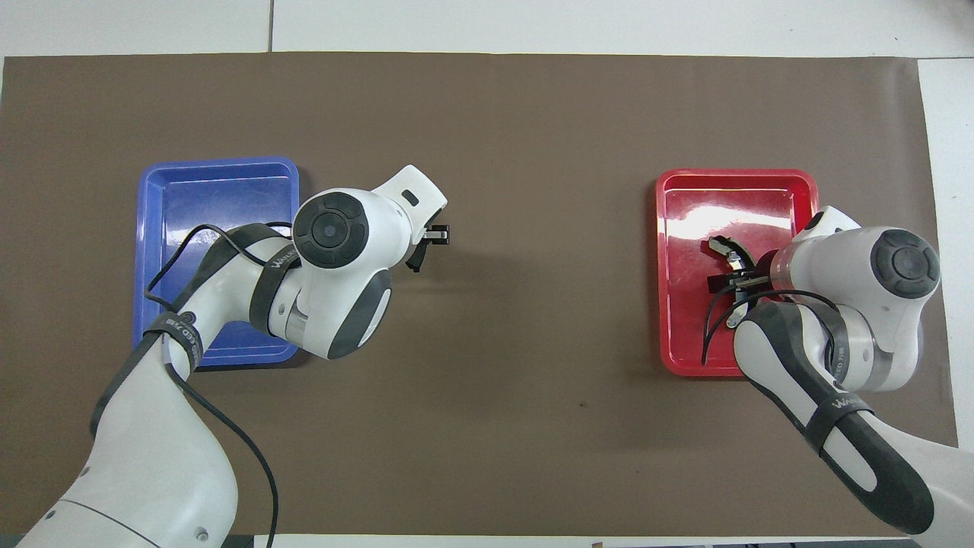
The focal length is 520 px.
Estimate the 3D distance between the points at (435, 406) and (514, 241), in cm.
29.7
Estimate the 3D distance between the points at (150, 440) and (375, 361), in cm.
47.3
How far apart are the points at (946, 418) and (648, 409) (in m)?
0.48
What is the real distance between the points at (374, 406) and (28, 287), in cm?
60.3
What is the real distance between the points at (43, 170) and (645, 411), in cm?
108.2
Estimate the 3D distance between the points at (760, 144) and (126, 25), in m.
1.12
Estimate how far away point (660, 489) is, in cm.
81.7
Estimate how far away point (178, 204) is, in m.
0.87
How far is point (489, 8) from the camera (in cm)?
91.6
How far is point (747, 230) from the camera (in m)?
0.86
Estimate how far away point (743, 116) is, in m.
0.89
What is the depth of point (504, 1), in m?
0.92
